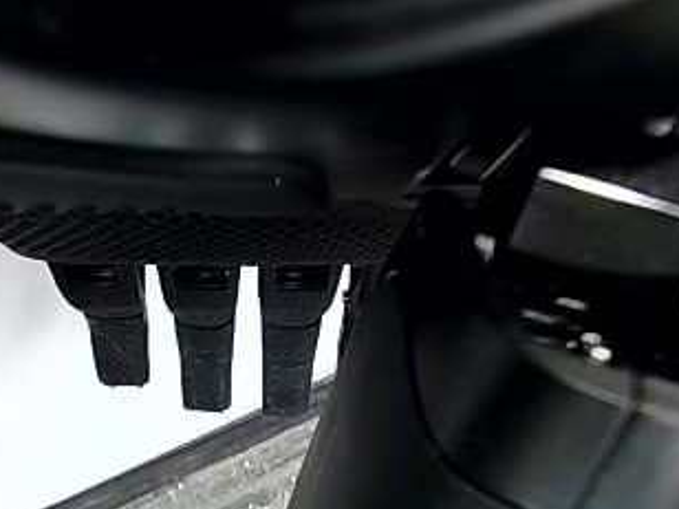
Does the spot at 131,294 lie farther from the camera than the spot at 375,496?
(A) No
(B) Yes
(B)

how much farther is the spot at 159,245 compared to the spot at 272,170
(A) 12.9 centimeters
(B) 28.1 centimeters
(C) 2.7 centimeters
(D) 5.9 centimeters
(C)

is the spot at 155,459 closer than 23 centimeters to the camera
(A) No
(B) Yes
(A)

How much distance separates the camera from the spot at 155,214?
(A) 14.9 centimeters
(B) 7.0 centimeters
(B)

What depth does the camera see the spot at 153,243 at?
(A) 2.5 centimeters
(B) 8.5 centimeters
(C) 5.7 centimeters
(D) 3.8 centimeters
(B)

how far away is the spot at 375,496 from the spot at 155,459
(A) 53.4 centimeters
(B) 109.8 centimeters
(A)

